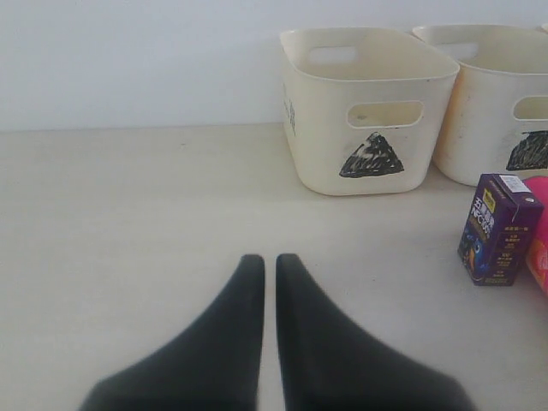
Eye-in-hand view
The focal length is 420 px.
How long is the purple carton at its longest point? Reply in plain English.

3.9 inches end to end.

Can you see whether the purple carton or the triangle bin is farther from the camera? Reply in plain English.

The triangle bin lies farther out.

